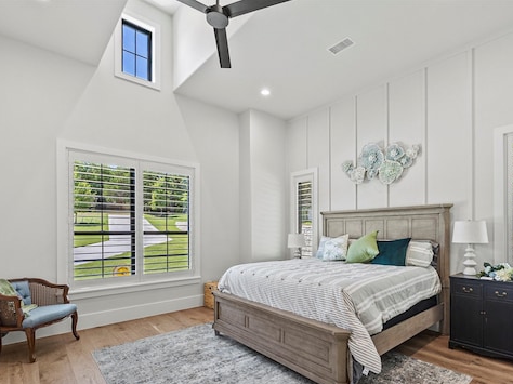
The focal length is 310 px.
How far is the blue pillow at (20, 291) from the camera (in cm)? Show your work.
Edges: (18, 281), (31, 304)
True span ≈ 29.2 cm
Span in pixels = √((31 - 18)² + (304 - 281)²) = 26 px
Depth = focal length · true span / span in pixels = 310 · 29.2 / 26 = 348.2 cm
